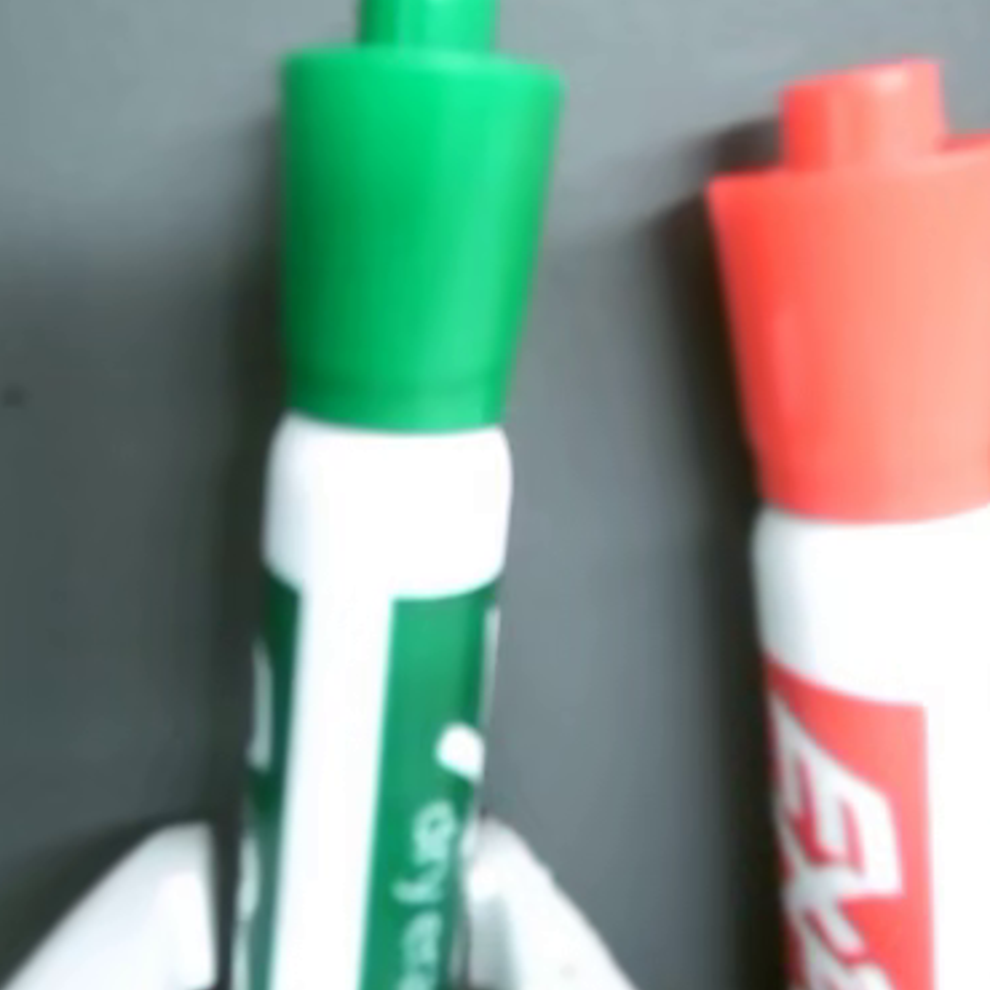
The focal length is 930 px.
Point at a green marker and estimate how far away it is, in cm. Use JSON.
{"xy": [421, 135], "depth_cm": 5.3}
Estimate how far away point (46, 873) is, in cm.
8.8
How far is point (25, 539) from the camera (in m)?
0.08
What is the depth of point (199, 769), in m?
0.09
